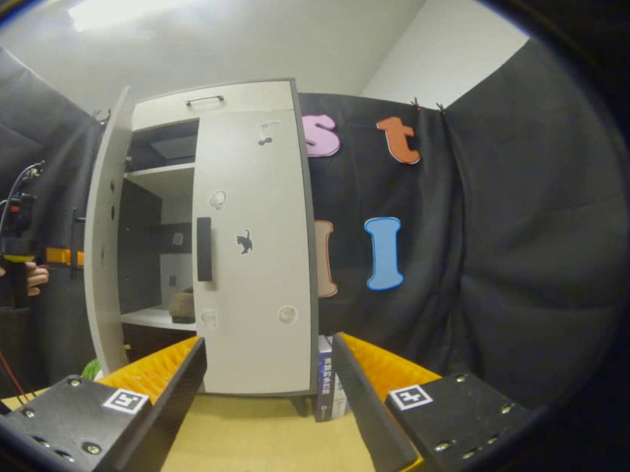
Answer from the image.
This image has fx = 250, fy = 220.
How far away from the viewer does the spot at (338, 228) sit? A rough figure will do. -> 920 mm.
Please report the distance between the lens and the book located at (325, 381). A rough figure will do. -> 501 mm.
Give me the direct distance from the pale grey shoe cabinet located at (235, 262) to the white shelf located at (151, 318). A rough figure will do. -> 302 mm.
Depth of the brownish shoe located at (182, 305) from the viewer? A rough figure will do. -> 503 mm.
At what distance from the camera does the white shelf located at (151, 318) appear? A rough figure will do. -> 494 mm.
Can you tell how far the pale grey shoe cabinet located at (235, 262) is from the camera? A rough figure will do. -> 509 mm.
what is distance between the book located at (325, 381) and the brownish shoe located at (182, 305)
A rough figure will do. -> 415 mm.
